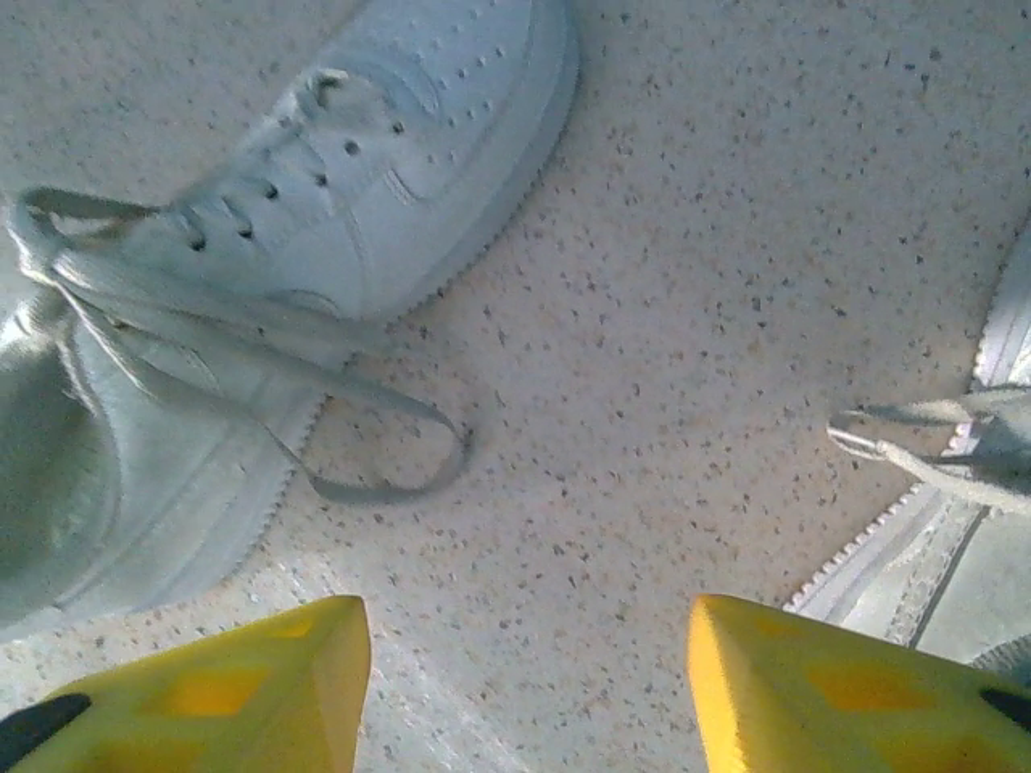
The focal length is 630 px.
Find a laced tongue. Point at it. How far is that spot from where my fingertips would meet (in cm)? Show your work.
Where the fingertips would meet: pixel (527, 627), depth ~ 9.3 cm
Laced tongue: pixel (120, 298), depth ~ 14.8 cm
Forward = object depth - fingertip depth = 14.8 - 9.3 = 5.5 cm
Right of the fingertips ~ -9.5 cm
Down from the fingertips ~ -5.7 cm
Total distance = sqrt(forward**2 + right**2 + down**2) = sqrt(5.5**2 + (-9.5)**2 + (-5.7)**2) = 12.4 cm
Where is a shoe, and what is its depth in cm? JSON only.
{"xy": [187, 334], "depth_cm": 16.1}
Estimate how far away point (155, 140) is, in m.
0.28
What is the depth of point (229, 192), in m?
0.17
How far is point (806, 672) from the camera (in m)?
0.07
